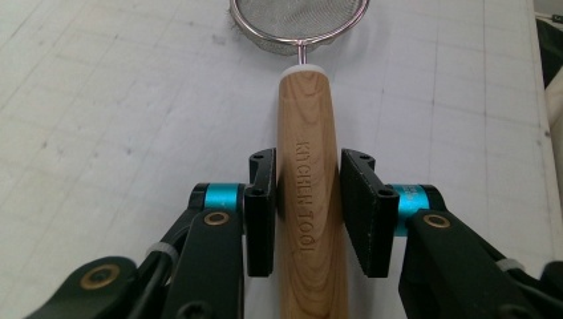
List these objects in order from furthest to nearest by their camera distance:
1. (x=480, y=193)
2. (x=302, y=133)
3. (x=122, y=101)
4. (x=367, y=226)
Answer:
(x=122, y=101) → (x=480, y=193) → (x=302, y=133) → (x=367, y=226)

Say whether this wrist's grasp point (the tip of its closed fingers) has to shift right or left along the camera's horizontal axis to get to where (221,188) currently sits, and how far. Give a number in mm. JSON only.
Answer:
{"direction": "left", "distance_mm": 26}

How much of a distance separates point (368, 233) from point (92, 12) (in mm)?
192

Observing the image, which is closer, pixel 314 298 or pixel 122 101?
pixel 314 298

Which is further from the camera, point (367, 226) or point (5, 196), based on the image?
point (5, 196)

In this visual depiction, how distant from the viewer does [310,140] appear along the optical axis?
3.51 inches

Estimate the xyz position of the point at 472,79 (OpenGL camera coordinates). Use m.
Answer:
(0.095, 0.040, -0.143)

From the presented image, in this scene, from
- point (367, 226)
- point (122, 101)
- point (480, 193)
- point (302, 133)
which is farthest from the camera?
point (122, 101)

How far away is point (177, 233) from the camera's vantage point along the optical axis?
2.62 inches

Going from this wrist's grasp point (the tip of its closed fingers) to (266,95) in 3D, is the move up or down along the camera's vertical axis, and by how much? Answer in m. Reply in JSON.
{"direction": "up", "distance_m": 0.039}

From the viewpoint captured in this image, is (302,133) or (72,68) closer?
(302,133)

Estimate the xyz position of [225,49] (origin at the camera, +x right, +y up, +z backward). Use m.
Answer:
(-0.030, 0.058, -0.152)

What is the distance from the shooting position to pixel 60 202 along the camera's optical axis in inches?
4.70

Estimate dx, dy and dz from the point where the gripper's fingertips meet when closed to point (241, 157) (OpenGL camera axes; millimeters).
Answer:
(-27, 8, -13)

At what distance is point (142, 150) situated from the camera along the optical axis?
128 mm

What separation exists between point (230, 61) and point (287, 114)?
0.228 feet

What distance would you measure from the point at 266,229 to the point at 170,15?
0.487ft

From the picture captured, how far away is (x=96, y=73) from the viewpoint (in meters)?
0.147

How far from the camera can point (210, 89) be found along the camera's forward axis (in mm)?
141

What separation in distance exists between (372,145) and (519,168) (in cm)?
6.3

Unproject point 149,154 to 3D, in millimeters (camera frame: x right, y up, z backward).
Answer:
(-59, 2, -128)

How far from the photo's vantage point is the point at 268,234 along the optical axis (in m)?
0.071

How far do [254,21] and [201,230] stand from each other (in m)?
0.127

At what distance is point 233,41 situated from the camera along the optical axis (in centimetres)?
15.4

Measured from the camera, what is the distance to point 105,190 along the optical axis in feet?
0.398

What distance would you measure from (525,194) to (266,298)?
0.372ft

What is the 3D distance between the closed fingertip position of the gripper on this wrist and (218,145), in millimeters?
43
